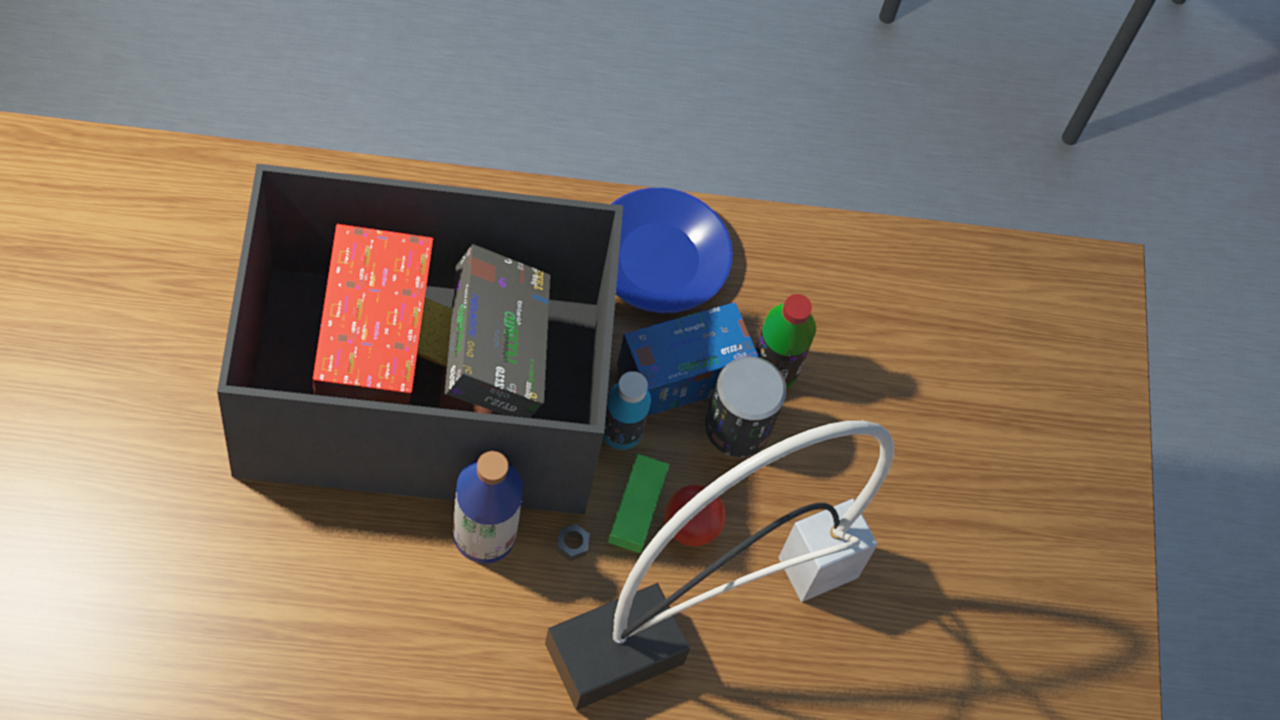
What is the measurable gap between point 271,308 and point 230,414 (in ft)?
0.859

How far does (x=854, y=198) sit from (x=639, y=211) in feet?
3.753

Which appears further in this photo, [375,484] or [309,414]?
[375,484]

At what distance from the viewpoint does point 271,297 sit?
2367 mm

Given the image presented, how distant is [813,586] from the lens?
7.358 ft

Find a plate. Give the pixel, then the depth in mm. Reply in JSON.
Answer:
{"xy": [670, 250], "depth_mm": 2446}

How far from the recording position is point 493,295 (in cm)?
222.5

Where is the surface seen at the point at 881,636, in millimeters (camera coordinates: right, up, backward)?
(258, -295, -2275)

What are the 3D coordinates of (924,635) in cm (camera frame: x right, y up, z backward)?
(30.5, -29.5, -228.1)

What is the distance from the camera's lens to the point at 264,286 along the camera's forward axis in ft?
7.617

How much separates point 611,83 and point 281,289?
51.91 inches

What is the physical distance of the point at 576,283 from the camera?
236.3 centimetres

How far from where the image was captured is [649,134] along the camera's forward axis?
3548mm

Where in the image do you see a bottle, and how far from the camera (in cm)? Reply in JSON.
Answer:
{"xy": [787, 336], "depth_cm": 228.1}

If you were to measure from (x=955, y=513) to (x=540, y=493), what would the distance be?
0.463 meters

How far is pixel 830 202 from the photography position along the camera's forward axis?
3529mm

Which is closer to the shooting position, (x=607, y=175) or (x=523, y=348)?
(x=523, y=348)

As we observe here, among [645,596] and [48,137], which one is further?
[48,137]

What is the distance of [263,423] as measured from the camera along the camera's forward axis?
7.017 feet
